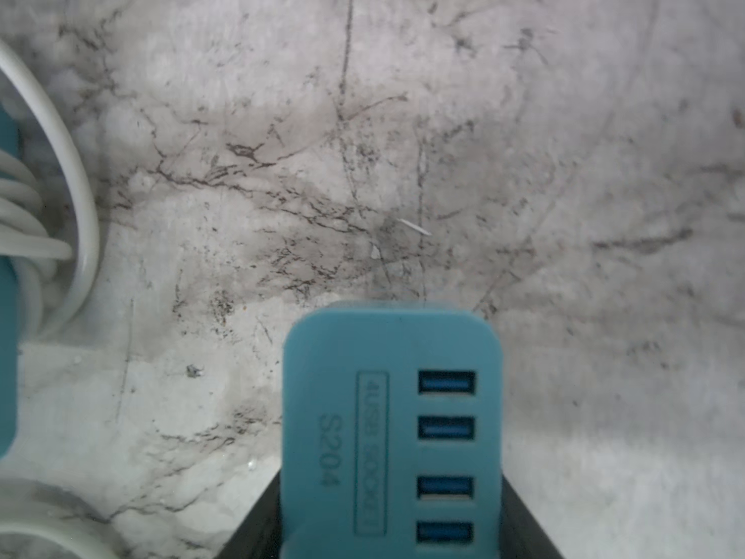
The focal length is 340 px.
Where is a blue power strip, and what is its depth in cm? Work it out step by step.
Location: (390, 392)
Opposite edges: (282, 456), (500, 457)
Size in pixels = √((500 − 282)² + (457 − 456)²) = 218 px
Physical size ≈ 5.1 cm
Distance from the camera = focal length × physical size ÷ size in pixels = 340 × 5.1 ÷ 218 = 8.0 cm
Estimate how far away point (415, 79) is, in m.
0.130
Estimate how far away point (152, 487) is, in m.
0.149
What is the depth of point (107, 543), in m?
0.154
